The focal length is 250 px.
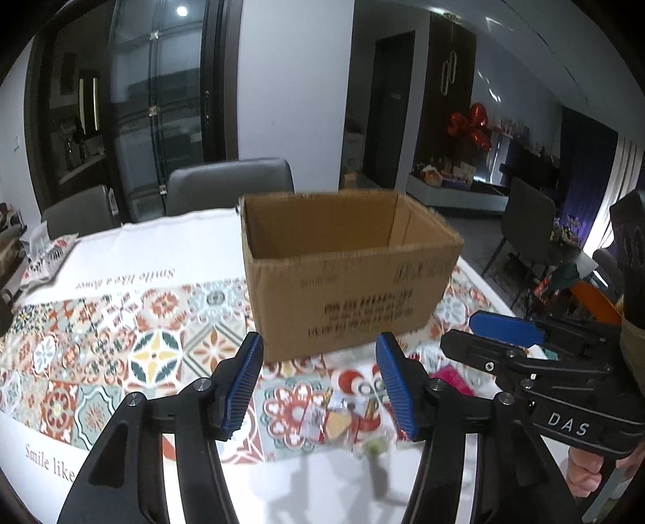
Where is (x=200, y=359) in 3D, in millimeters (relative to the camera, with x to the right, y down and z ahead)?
(-152, 110, 278)

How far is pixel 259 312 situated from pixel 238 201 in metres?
0.518

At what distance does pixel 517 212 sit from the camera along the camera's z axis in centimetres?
111.2

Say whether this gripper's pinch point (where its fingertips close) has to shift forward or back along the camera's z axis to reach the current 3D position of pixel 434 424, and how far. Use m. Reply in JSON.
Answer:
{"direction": "back", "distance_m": 0.071}

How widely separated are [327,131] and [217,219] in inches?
39.12

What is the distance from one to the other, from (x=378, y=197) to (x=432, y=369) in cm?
25.2

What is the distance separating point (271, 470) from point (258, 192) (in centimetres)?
64.6

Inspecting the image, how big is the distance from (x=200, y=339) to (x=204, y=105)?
4.337ft

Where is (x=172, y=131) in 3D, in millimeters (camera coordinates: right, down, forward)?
(-837, -814, 1061)

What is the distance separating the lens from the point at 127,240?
0.486 metres

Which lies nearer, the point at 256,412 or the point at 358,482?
the point at 358,482

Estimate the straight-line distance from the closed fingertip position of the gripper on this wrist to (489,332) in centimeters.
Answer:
12.4

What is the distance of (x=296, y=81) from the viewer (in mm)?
1008

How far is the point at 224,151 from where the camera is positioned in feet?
3.855

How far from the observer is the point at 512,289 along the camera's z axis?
5.027 feet

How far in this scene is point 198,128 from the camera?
1103mm

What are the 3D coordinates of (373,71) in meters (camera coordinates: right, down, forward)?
(0.759, -2.834, 2.558)

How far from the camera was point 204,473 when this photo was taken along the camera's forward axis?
42mm

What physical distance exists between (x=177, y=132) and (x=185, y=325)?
1320 mm

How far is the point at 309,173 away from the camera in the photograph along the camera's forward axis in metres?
1.383

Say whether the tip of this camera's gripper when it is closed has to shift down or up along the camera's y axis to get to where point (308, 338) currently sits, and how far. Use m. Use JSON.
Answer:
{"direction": "down", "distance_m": 0.035}

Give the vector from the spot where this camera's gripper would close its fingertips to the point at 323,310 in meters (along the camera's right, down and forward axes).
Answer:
(0.004, 0.000, 0.108)

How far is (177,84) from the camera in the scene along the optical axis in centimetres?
89.0

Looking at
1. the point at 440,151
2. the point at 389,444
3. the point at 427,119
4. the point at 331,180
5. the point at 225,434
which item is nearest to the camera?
the point at 225,434

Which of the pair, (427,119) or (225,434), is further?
(427,119)

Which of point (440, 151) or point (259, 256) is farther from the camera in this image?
point (440, 151)

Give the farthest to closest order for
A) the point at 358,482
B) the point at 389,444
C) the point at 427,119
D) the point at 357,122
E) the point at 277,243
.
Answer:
the point at 357,122
the point at 427,119
the point at 277,243
the point at 389,444
the point at 358,482
